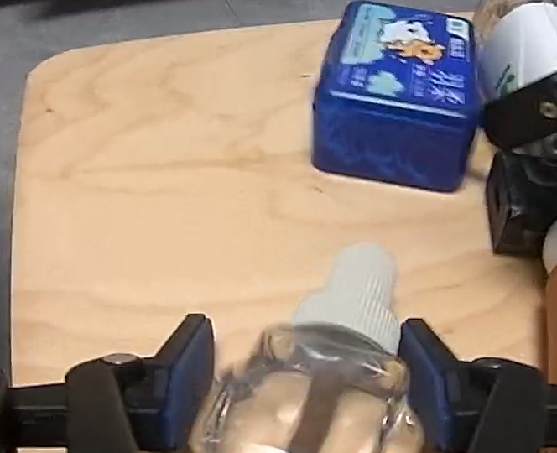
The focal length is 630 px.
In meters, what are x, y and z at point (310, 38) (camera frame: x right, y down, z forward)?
(0.016, -0.093, 0.302)

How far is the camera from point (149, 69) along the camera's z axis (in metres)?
0.276

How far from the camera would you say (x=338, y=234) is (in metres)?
0.205

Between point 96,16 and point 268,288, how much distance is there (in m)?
1.076

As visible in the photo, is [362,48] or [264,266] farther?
[362,48]

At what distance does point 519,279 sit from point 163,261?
0.375 feet

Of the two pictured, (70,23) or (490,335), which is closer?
(490,335)

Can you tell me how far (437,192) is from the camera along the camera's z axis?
0.728 ft

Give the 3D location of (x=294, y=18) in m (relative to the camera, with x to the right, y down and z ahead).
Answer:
(0.028, -0.393, 1.141)

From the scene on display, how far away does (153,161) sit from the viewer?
0.751 ft

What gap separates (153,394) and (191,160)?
135 millimetres

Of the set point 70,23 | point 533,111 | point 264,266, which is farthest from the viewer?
point 70,23

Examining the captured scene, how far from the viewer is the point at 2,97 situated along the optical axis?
0.919 m

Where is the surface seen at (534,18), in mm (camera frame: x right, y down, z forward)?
(100, -80, 221)

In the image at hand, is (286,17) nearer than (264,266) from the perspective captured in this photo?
No

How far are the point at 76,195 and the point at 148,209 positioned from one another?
1.10 inches

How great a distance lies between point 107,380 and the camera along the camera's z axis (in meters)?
0.098

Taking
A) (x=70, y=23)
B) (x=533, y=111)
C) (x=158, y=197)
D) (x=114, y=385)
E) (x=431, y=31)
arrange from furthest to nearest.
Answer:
1. (x=70, y=23)
2. (x=431, y=31)
3. (x=158, y=197)
4. (x=533, y=111)
5. (x=114, y=385)

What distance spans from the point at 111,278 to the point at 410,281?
92 millimetres

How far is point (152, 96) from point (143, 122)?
0.76 inches

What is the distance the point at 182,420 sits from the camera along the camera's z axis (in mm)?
112

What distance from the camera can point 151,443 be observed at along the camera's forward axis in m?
0.105

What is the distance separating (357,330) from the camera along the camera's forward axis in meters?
0.139
